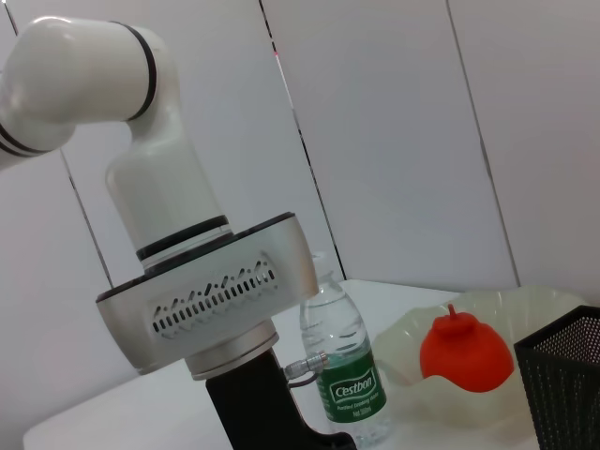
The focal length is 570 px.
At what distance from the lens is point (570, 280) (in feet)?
2.26

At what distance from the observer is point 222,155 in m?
0.99

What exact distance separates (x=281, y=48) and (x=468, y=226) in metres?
0.47

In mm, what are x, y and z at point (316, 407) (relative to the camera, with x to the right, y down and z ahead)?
(11, 199, 627)

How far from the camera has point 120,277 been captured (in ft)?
3.00

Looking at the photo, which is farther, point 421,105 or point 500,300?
point 421,105

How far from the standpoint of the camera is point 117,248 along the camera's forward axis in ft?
2.99

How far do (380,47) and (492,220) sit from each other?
0.30 m

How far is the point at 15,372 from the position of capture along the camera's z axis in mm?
846

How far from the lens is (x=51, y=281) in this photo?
86.9cm

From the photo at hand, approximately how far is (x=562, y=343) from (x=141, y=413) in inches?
22.01

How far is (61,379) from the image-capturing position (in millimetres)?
874

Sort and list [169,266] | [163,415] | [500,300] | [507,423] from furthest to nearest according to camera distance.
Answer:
[163,415], [500,300], [507,423], [169,266]

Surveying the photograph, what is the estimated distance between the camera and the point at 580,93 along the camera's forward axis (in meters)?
0.61

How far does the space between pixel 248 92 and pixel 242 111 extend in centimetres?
3.6

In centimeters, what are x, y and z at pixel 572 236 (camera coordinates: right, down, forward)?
(31.1, 1.2, 66.9)

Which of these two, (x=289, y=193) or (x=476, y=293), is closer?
(x=476, y=293)

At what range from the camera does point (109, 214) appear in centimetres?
90.7

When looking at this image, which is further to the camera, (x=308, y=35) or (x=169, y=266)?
(x=308, y=35)

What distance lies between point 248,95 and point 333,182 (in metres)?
0.22

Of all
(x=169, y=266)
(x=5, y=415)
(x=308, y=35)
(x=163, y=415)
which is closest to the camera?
(x=169, y=266)

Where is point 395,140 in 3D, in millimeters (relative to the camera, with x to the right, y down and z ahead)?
(135, -131, 862)

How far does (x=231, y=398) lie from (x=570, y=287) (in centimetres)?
50.2
